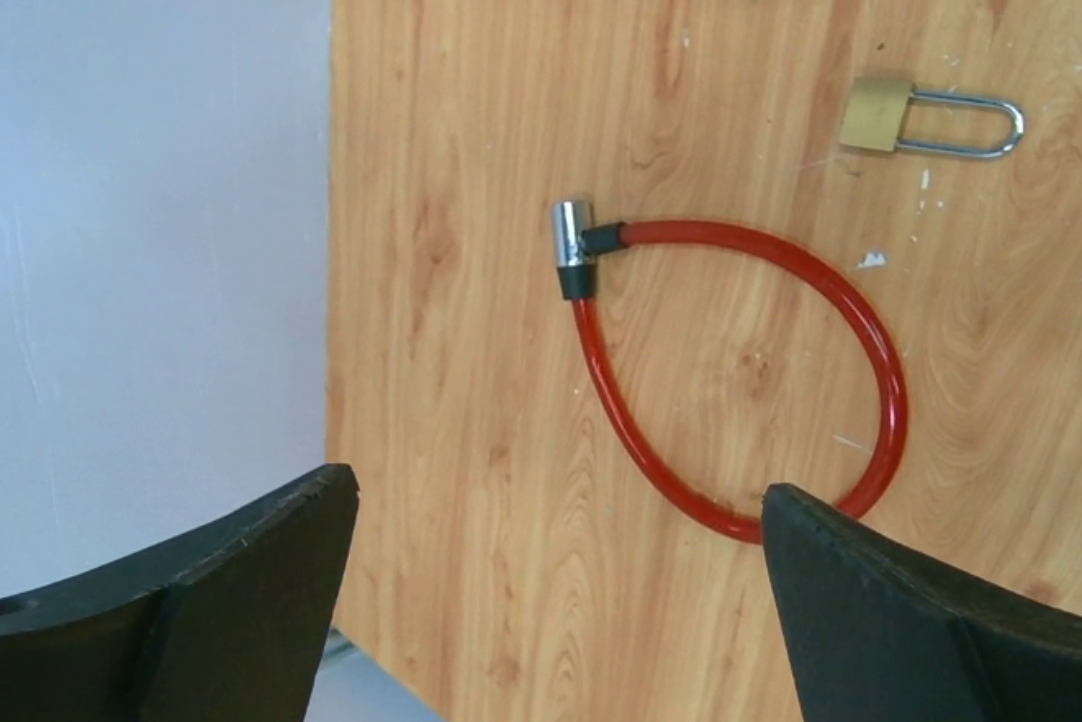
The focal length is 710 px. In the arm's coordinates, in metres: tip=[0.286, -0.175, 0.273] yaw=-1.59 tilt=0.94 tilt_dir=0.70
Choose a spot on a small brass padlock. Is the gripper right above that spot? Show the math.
Small brass padlock: pixel (881, 97)
Spot straight below the gripper: (926, 359)
Offset right in the picture ~ -0.028 m
Offset up in the picture ~ 0.117 m
Picture right, in the arm's axes = (cos(yaw), sin(yaw)) = (cos(-1.59), sin(-1.59)) = (-0.019, -1.000)
Picture up, in the arm's axes = (-sin(yaw), cos(yaw)) = (1.000, -0.019)
Move = offset right * picture right + offset up * picture up = -0.028 * (-0.019, -1.000) + 0.117 * (1.000, -0.019) = (0.118, 0.026) m
Target = tip + move = (0.286, -0.175) + (0.118, 0.026) = (0.404, -0.149) m
Distance to move = sqrt(0.118**2 + 0.026**2) = 0.121 m
Lined up (within 0.02 m)? 0.121 >= 0.02, so no
